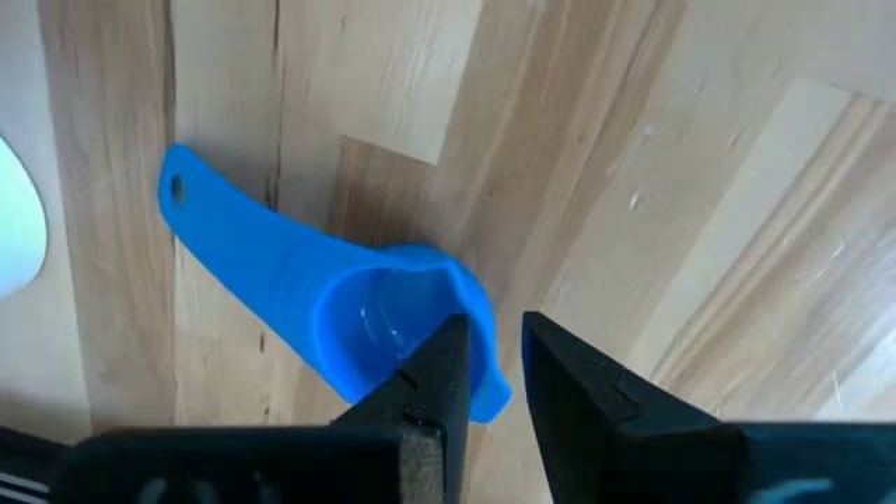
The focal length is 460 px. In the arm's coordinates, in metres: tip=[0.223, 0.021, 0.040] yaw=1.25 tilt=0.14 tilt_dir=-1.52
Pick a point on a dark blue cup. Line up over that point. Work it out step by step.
Dark blue cup: at (350, 329)
Spot straight below the gripper: (508, 244)
Error right in the image ~ -0.050 m
Error up in the image ~ -0.024 m
Image right, in the arm's axes = (cos(yaw), sin(yaw)) = (cos(1.25), sin(1.25)) = (0.315, 0.949)
Image up, in the arm's axes = (-sin(yaw), cos(yaw)) = (-0.949, 0.315)
Move = error right * image right + error up * image up = -0.050 * (0.315, 0.949) + (-0.024) * (-0.949, 0.315) = (0.007, -0.055) m
New position = tip + move = (0.223, 0.021) + (0.007, -0.055) = (0.230, -0.034) m
Length of the move = sqrt(0.007**2 + (-0.055)**2) = 0.055 m
Lined up before moving (within 0.02 m)? 0.055 >= 0.02, so no
